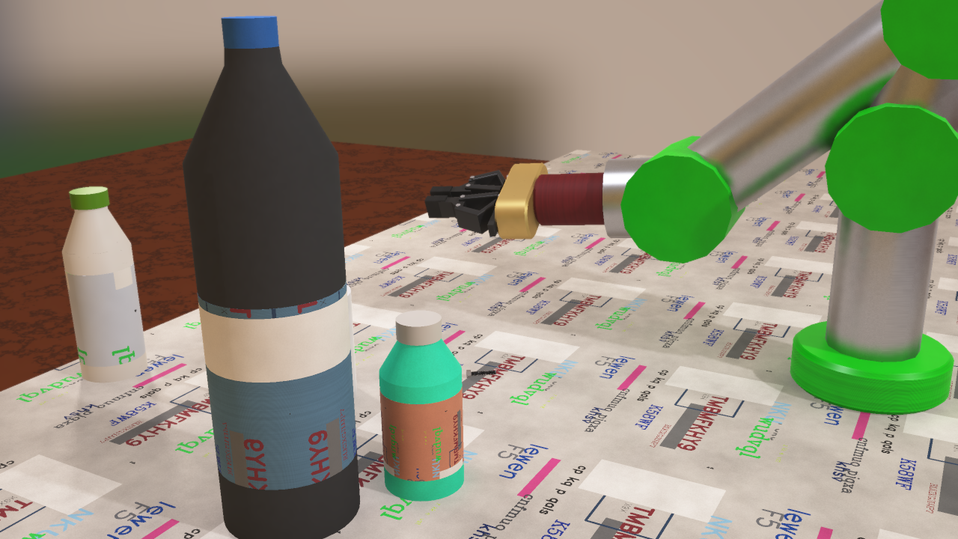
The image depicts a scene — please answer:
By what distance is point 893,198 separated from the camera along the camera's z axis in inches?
26.40

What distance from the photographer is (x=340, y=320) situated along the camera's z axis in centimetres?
54.6

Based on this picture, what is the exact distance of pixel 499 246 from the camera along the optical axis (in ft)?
3.837

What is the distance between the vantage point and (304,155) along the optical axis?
50.1 cm

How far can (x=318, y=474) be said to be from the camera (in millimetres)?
553

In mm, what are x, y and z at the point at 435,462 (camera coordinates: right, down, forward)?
(-29, 126, 598)

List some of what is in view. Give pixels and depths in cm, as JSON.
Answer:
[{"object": "bottle", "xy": [421, 412], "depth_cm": 58.6}]

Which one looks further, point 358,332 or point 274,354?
point 358,332

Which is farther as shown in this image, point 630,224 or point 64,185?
point 64,185

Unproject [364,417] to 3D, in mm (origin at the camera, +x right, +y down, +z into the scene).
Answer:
(-90, 117, 722)

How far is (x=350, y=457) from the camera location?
0.576 meters

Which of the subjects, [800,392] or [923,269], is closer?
[923,269]

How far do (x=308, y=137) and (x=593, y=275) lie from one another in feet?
1.957

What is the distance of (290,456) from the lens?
54.2 cm

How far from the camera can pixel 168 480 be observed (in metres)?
0.635

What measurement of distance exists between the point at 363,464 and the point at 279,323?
0.177 m

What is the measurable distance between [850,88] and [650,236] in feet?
0.647

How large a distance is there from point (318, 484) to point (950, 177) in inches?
19.11
